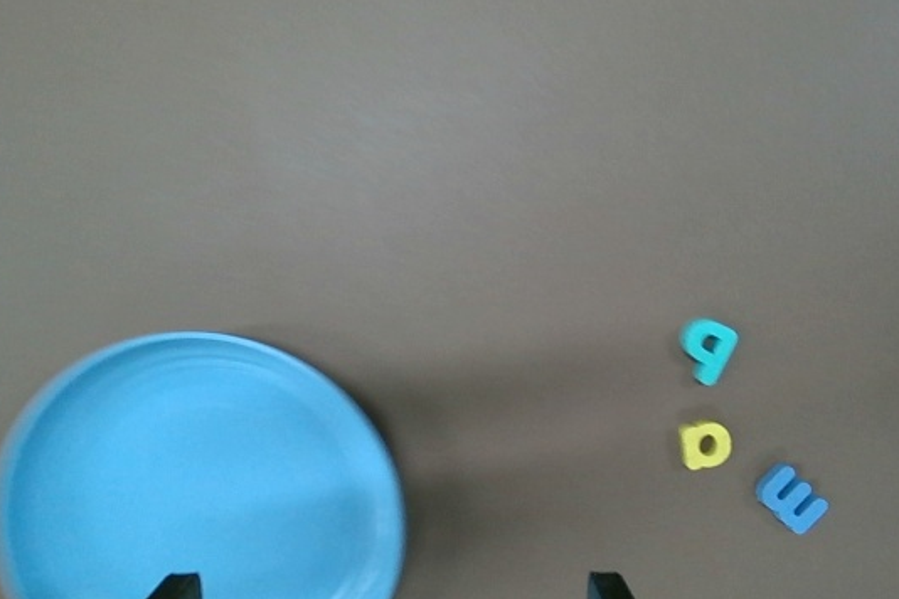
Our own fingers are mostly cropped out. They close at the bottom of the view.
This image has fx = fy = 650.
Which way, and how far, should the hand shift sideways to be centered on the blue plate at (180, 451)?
left by 12.2 centimetres
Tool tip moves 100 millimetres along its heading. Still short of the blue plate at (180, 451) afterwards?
yep
